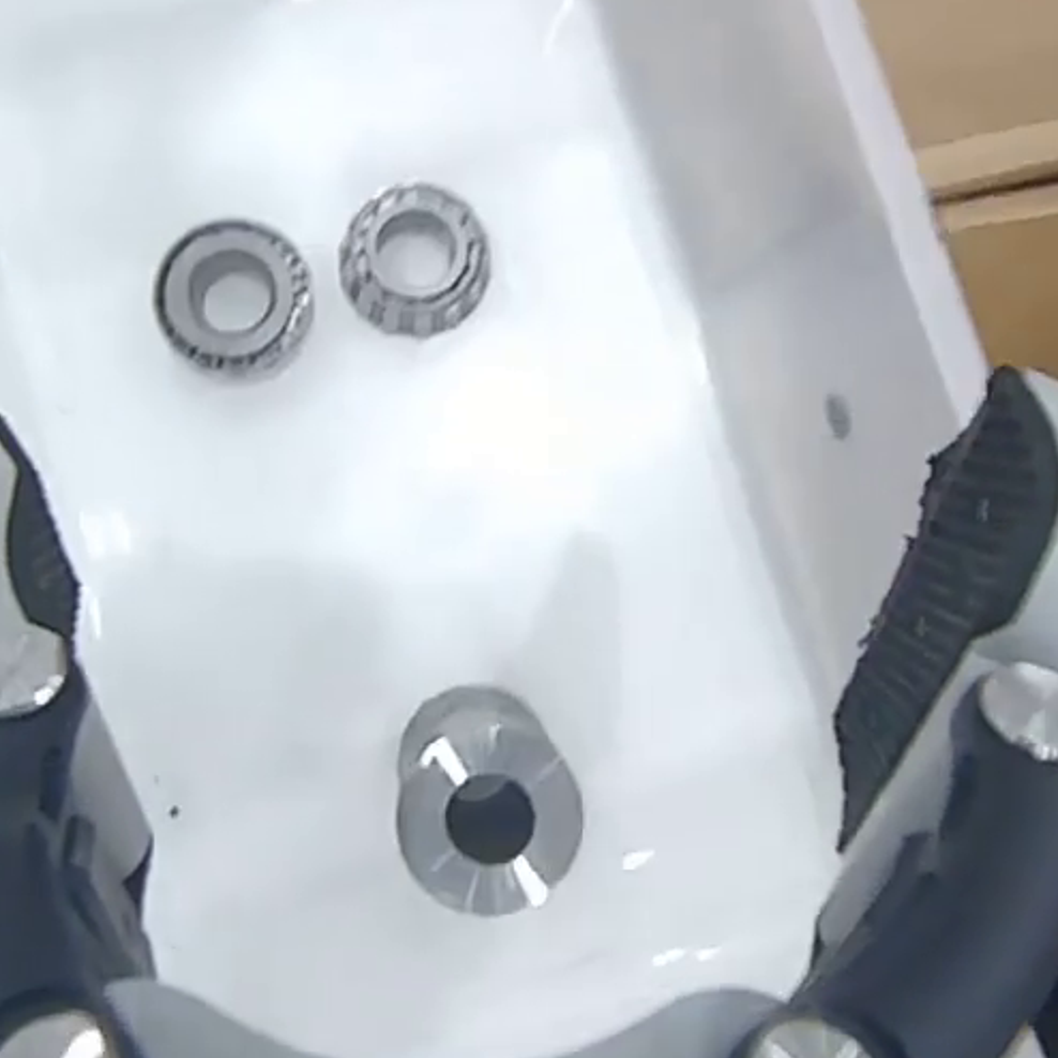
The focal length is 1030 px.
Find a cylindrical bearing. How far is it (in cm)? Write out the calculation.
Location: (414, 258)
Endpoints: (349, 299), (479, 224)
Apparent size = √((479 - 349)² + (299 - 224)²) = 150 px
Actual size ≈ 3.7 cm
Depth = focal length × actual size / apparent size = 1030 × 3.7 / 150 = 25.4 cm
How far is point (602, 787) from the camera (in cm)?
25.3
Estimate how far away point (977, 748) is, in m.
0.077
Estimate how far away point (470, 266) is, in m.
0.253
